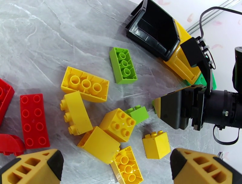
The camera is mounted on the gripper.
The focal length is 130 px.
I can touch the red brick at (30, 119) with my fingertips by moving 10.0 centimetres left, 0.7 centimetres up and 3.2 centimetres forward.
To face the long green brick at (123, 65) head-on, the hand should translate 0.8 centimetres right and 3.1 centimetres up.
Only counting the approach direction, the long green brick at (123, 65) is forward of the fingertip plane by 15.2 centimetres.
